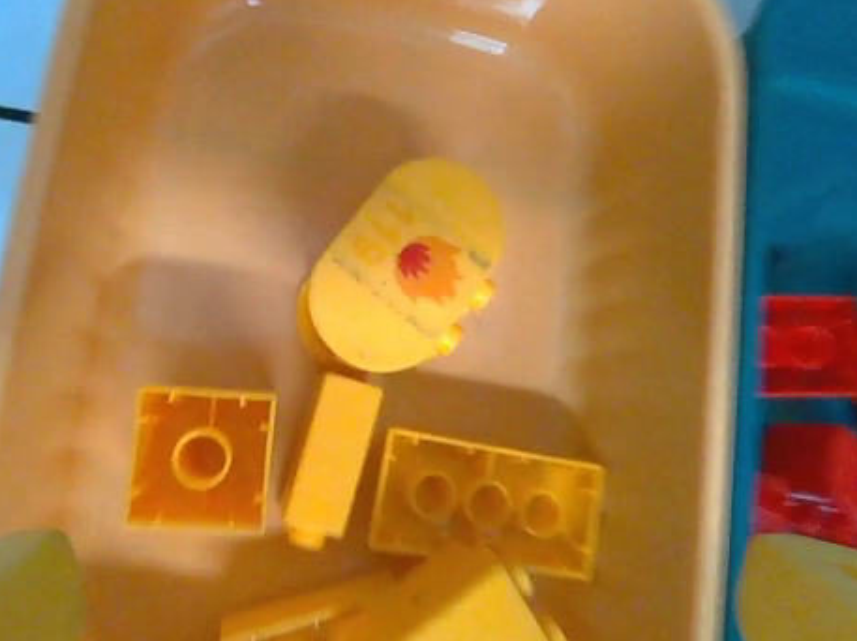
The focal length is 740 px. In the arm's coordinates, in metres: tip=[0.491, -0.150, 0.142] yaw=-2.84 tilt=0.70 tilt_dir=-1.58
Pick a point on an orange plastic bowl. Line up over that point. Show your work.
Orange plastic bowl: pixel (53, 222)
Going straight down, the gripper lands at: (310, 511)
Error right in the image ≈ -0.059 m
Error up in the image ≈ 0.062 m
Image right, in the arm's axes = (cos(yaw), sin(yaw)) = (cos(-2.84), sin(-2.84)) = (-0.955, -0.297)
Image up, in the arm's axes = (-sin(yaw), cos(yaw)) = (0.297, -0.955)
Move = error right × image right + error up × image up = -0.059 × (-0.955, -0.297) + 0.062 × (0.297, -0.955) = (0.075, -0.042) m
New position = tip + move = (0.491, -0.150) + (0.075, -0.042) = (0.566, -0.192) m
Distance to move = √(0.075² + (-0.042)²) = 0.086 m
Already lined up (within 0.02 m)? 0.086 ≥ 0.02, so no
